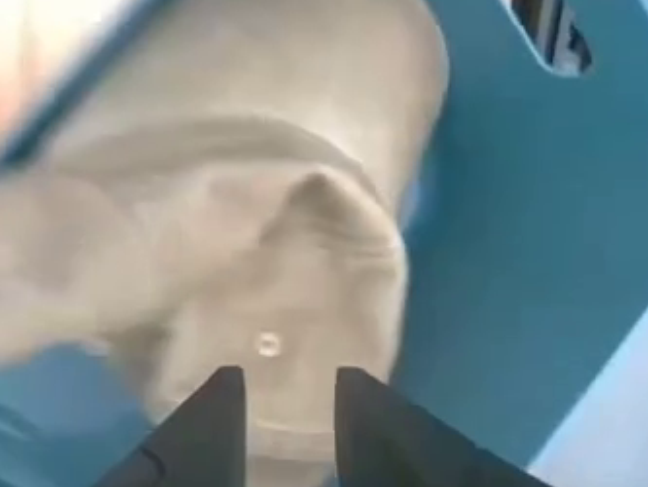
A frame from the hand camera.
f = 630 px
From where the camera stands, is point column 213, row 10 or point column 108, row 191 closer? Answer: point column 108, row 191
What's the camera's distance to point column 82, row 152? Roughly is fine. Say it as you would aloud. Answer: sixteen centimetres
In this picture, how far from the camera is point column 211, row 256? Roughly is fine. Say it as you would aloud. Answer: seventeen centimetres
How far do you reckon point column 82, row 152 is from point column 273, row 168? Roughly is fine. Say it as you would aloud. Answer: five centimetres
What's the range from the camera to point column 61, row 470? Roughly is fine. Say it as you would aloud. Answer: twenty-five centimetres
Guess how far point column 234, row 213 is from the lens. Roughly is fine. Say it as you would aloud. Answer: seventeen centimetres
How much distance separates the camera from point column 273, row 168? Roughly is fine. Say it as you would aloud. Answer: seventeen centimetres
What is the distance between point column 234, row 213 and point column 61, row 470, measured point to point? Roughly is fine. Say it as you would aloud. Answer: sixteen centimetres
